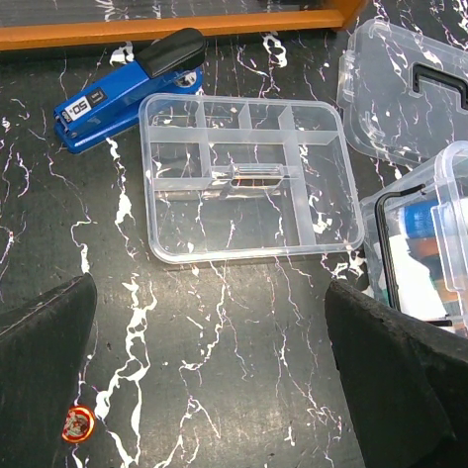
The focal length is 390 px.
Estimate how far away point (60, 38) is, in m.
0.340
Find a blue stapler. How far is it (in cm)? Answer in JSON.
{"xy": [104, 109], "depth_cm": 32.0}
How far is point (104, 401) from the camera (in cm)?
30.1
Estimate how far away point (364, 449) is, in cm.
10.9
